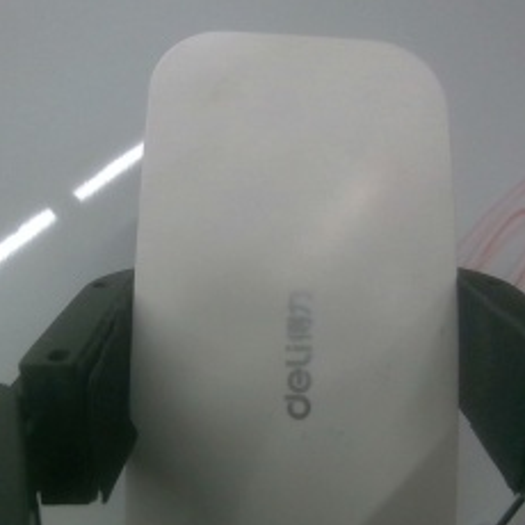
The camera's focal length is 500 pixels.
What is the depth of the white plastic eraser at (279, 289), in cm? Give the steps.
Real size ≈ 5.9 cm
Endpoints: (135, 289), (453, 289)
Size in the image = 453 - 135 = 318 px
Depth = focal length * real size / size in the image = 500 * 5.9 / 318 = 9.3 cm
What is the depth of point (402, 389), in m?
0.089
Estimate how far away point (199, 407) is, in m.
0.087
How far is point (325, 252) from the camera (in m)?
0.091
